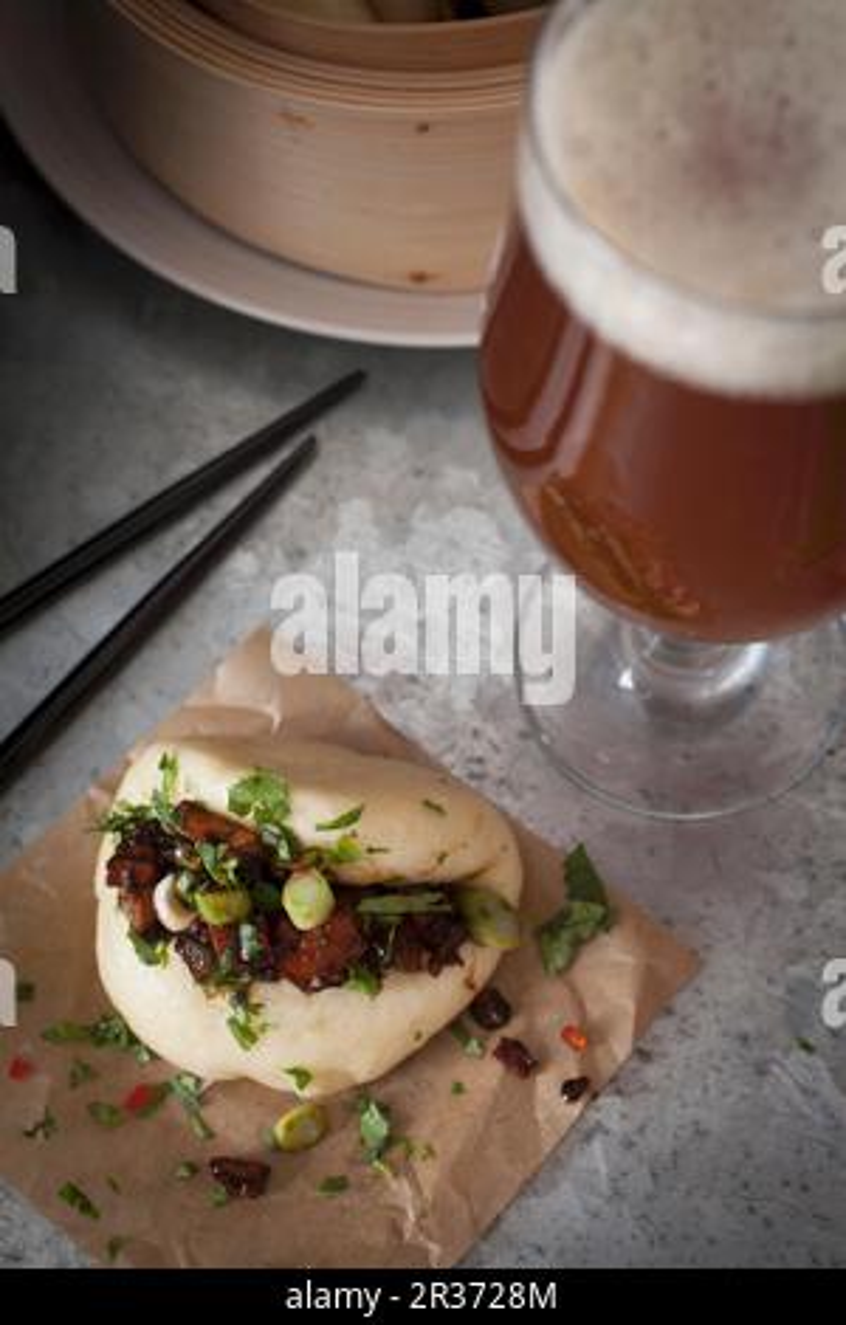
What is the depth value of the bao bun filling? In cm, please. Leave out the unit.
60
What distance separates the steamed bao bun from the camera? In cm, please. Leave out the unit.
60
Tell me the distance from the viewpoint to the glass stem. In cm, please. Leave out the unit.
69
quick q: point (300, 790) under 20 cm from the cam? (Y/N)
N
